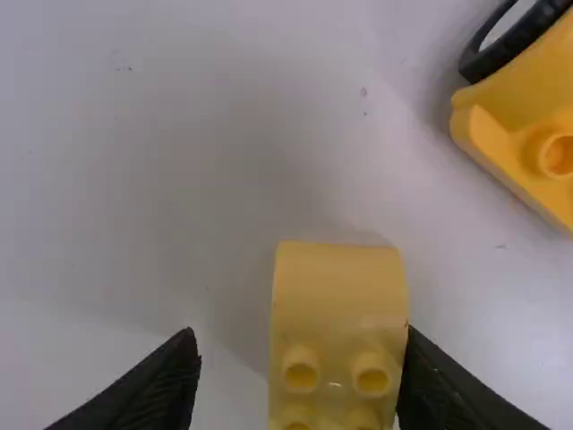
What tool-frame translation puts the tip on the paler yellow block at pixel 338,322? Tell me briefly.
Should be 0.3 inches right, 0.8 inches up and 0.6 inches back.
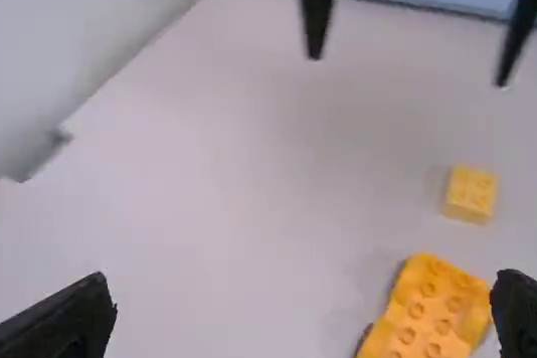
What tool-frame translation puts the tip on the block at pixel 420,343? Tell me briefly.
Should be 2.7 inches right, 5.0 inches down and 3.3 inches forward.
